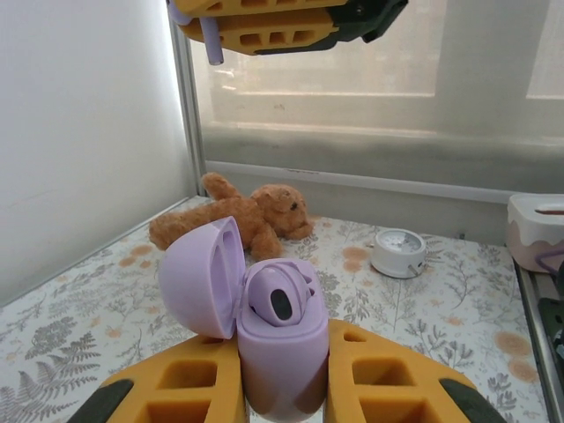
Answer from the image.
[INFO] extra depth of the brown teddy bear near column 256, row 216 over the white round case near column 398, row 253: 10 cm.
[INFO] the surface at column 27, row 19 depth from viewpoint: 55 cm.
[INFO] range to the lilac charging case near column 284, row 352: 7 cm.
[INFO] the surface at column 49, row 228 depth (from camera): 64 cm.
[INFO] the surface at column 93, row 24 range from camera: 64 cm.
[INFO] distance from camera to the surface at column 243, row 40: 15 cm.
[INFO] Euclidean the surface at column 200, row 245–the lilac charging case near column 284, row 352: 3 cm.
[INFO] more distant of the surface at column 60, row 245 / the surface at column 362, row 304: The surface at column 60, row 245.
